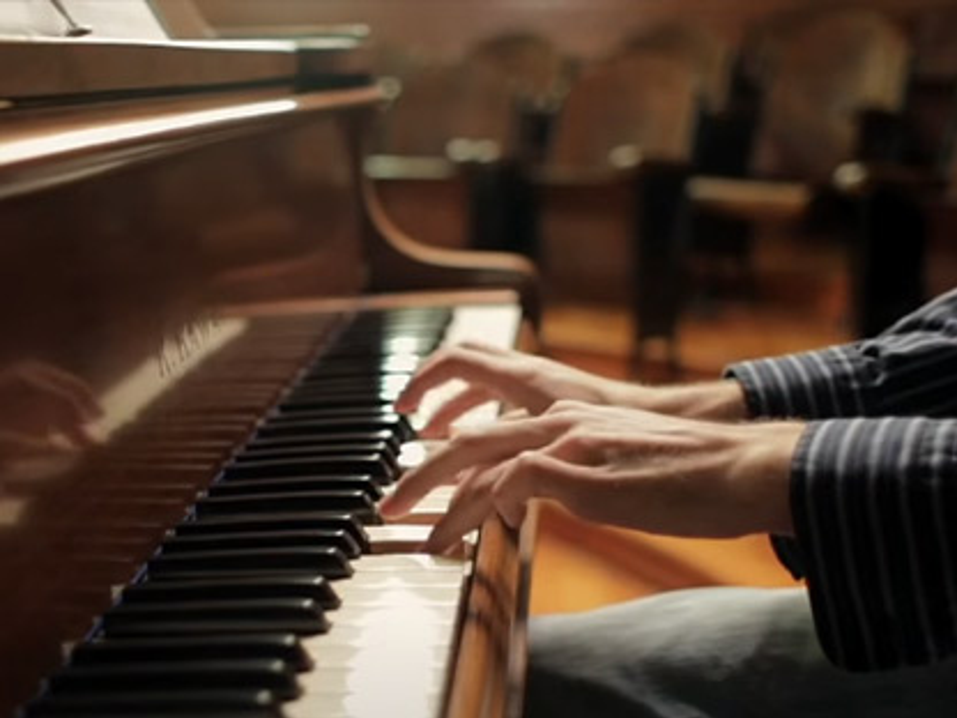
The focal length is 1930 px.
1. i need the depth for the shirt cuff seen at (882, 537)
Approximately 0.749 m.
